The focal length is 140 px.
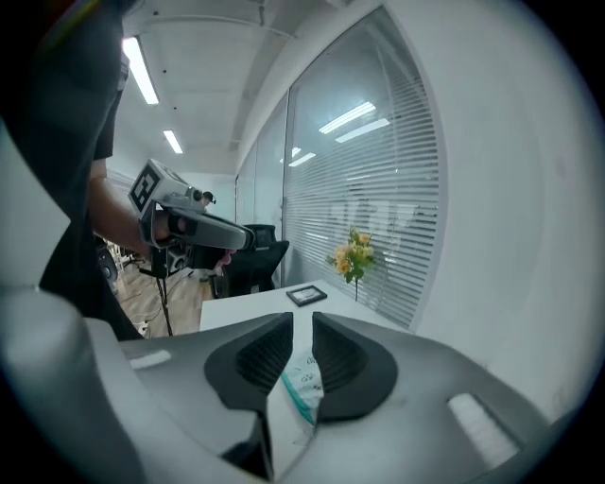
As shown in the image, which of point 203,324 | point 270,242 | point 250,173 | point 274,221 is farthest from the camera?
point 250,173

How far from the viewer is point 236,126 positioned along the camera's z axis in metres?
2.980

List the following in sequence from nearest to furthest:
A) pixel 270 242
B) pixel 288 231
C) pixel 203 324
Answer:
pixel 203 324
pixel 270 242
pixel 288 231

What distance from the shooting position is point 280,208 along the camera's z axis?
1235mm

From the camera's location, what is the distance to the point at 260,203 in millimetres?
1816

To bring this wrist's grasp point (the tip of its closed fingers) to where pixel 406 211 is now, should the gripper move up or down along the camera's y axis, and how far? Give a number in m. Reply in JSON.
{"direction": "up", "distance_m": 0.155}

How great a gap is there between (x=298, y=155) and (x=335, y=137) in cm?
38.9

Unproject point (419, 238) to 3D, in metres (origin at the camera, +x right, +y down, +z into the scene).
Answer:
(0.375, -0.008, 0.390)

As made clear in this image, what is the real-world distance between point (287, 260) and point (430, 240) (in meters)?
1.026

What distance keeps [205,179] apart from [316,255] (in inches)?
206.71

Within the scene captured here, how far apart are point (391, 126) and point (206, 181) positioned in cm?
552.5

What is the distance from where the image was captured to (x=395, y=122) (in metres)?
0.388

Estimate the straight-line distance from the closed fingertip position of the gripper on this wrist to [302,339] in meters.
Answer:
0.361

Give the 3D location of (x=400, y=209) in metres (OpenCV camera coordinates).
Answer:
(0.339, -0.112, 0.439)

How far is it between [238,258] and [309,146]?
0.874m

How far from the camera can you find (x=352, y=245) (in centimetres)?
52.7

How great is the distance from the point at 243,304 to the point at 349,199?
2.117 feet

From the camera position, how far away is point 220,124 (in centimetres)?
271.9

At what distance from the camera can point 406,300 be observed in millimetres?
426

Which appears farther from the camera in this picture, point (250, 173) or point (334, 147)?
point (250, 173)

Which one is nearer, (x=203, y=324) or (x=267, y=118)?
(x=203, y=324)

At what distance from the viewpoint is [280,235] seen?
126.4 centimetres

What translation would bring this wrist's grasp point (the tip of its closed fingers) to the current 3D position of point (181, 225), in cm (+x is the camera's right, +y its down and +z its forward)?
(-12.9, -7.1, 2.5)

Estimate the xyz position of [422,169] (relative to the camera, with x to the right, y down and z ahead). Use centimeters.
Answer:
(38.2, -23.1, 35.4)

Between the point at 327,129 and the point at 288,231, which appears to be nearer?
the point at 327,129

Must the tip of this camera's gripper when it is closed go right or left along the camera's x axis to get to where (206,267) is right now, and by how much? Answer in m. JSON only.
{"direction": "left", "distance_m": 0.140}

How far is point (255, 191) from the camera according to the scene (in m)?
2.023
